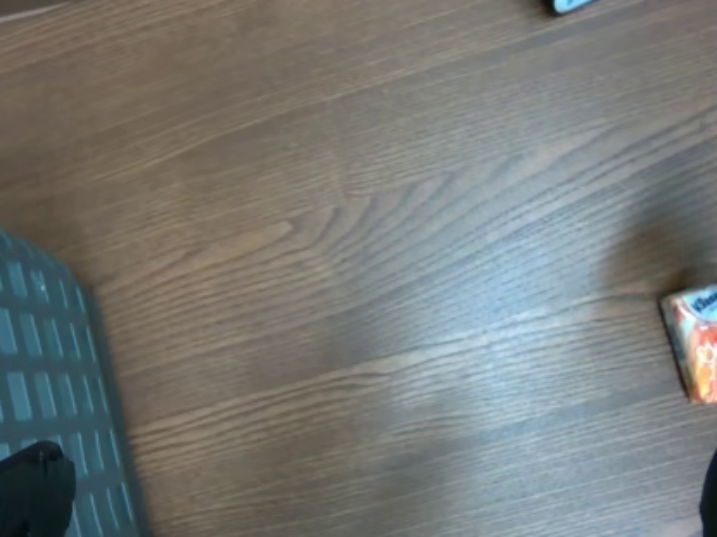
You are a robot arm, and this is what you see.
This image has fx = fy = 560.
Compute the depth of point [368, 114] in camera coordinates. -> 45.1 centimetres
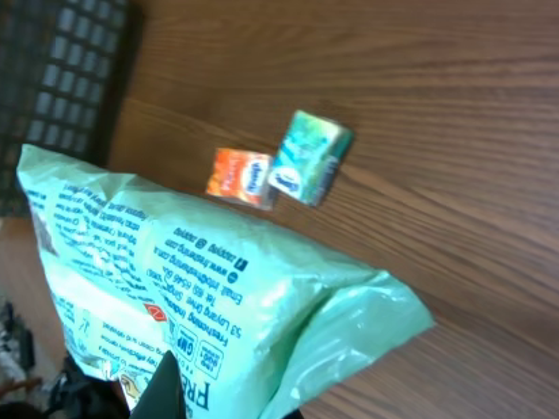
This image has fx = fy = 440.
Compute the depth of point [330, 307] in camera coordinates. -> 7.1 centimetres
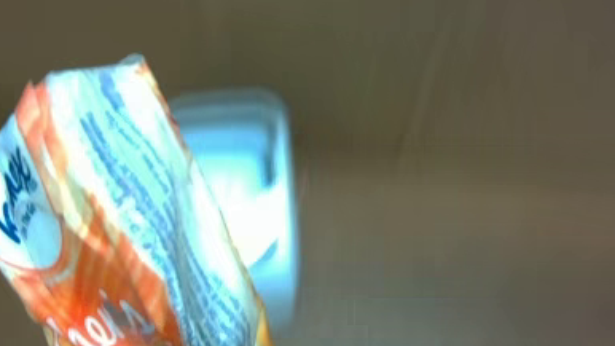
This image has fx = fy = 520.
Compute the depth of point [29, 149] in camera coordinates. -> 8.8 centimetres
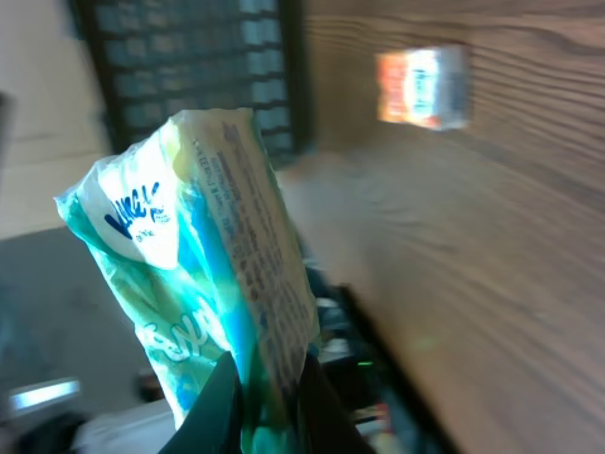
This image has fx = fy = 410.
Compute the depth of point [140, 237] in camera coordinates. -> 8.5 centimetres
